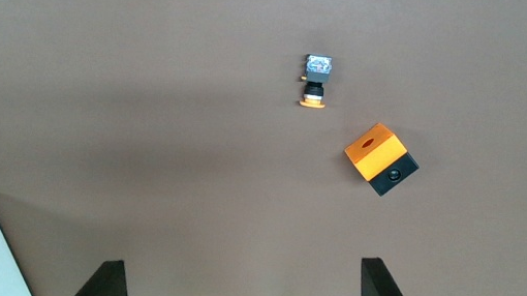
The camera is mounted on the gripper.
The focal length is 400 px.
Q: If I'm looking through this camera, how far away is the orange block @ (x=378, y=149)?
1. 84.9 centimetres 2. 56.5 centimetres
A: 2
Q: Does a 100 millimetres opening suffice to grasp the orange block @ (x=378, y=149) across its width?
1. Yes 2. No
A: 1
